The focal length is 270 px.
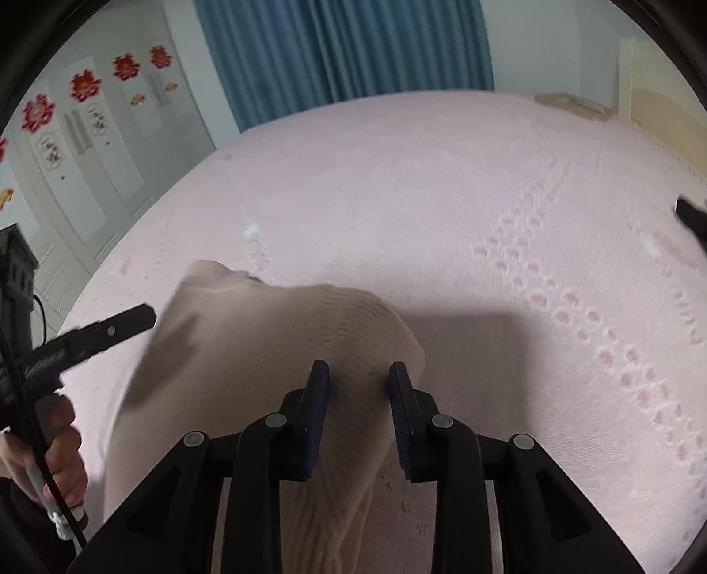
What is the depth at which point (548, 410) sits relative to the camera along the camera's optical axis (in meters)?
0.139

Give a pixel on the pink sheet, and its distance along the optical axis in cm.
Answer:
(442,199), 31.5 cm

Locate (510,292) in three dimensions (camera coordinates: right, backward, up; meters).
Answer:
(0.129, -0.207, 0.007)

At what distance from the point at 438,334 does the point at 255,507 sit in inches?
6.99

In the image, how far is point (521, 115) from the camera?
0.559m

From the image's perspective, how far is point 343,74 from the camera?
4.215 ft

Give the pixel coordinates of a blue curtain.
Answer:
[345, 49]

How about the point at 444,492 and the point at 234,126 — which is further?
the point at 234,126

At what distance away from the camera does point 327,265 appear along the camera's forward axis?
0.910 ft

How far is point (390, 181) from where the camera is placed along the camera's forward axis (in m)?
0.372

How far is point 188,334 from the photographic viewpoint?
0.593 ft

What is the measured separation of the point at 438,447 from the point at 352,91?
6.348 ft

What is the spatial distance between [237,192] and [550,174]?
1.919ft

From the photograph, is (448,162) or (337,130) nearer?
(448,162)

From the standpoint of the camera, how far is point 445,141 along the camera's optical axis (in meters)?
0.455

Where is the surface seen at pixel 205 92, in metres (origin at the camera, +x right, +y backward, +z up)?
(-1.242, -1.452, 1.691)

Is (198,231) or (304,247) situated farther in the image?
(198,231)

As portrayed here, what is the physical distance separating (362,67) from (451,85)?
584 mm

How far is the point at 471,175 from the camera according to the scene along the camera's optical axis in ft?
1.132
